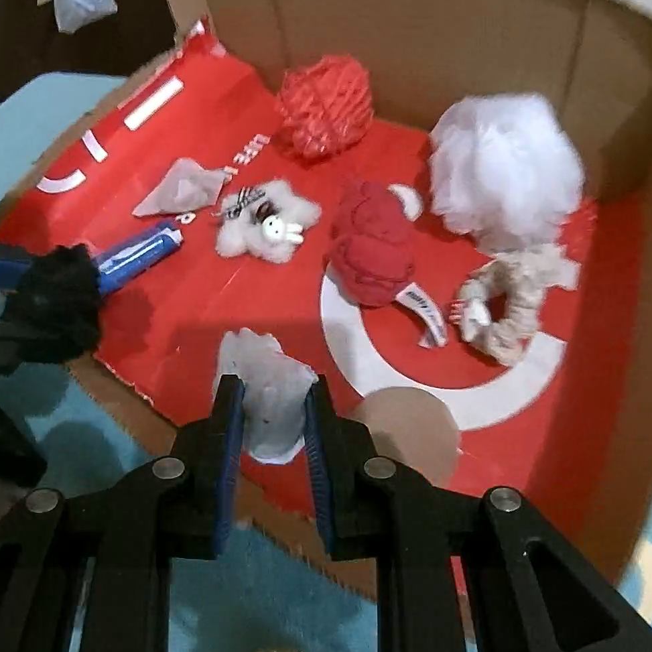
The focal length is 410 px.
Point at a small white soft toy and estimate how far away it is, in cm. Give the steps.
Pixel: (263, 219)
Edges: (220, 215), (313, 225)
Size in pixels = √((313 − 220)² + (225 − 215)²) = 94 px
Real size ≈ 5.4 cm
Depth = focal length × real size ÷ size in pixels = 410 × 5.4 ÷ 94 = 23.6 cm
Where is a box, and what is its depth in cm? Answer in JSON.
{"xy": [438, 29], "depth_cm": 20.2}
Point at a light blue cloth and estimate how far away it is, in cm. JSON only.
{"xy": [252, 600], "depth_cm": 14.2}
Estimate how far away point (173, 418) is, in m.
0.18
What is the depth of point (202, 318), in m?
0.22
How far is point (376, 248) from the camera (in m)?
0.19
